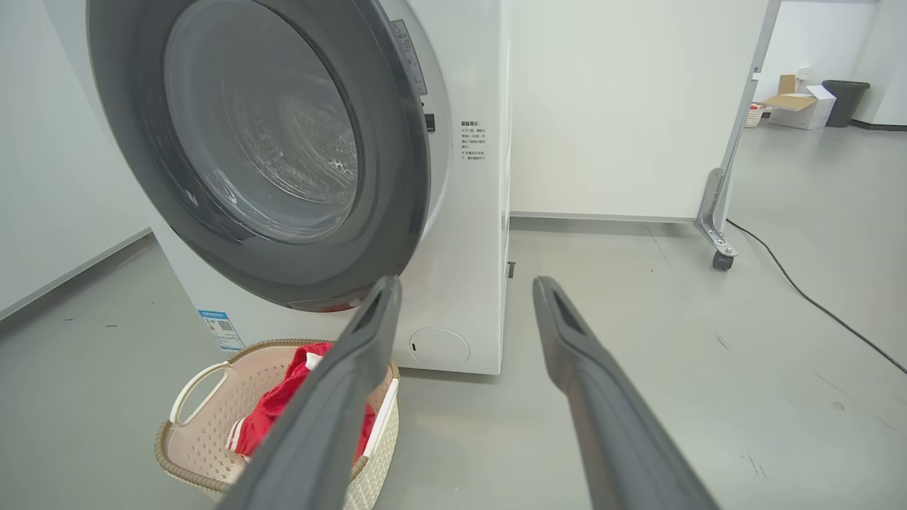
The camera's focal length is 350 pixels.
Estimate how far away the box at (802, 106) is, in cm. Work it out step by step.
Real size ~ 35.4 cm
Endpoints: (774, 96), (828, 116)
Size in pixels = sqrt((828 - 774)**2 + (116 - 96)**2) = 58 px
Depth = focal length * real size / size in pixels = 350 * 35.4 / 58 = 213.6 cm
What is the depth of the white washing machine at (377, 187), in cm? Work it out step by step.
Real size ~ 49.5 cm
Endpoints: (142, 187), (508, 187)
Size in pixels = 508 - 142 = 366 px
Depth = focal length * real size / size in pixels = 350 * 49.5 / 366 = 47.3 cm
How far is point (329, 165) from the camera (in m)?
0.483
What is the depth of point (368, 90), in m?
0.315
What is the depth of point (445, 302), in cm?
53.0
